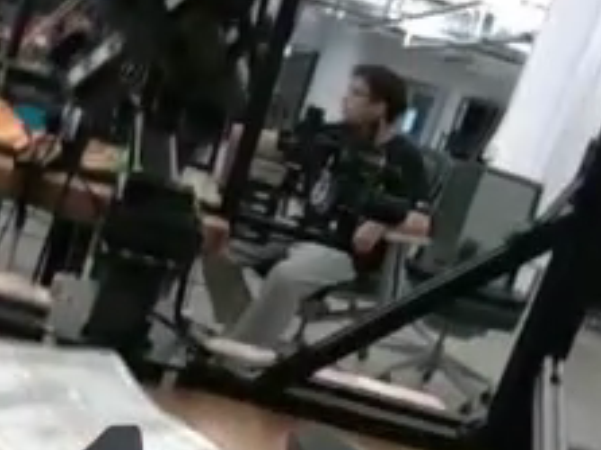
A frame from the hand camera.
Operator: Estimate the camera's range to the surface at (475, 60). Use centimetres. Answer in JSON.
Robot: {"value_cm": 539.2}
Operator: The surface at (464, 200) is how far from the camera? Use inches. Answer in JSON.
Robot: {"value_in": 162.2}
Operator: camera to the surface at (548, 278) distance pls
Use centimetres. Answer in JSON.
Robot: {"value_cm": 79.5}
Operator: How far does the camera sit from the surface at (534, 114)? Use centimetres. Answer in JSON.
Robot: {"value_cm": 502.3}
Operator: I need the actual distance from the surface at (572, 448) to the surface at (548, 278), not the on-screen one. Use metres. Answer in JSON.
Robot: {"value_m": 0.196}
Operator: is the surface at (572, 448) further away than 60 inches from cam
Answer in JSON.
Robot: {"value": false}
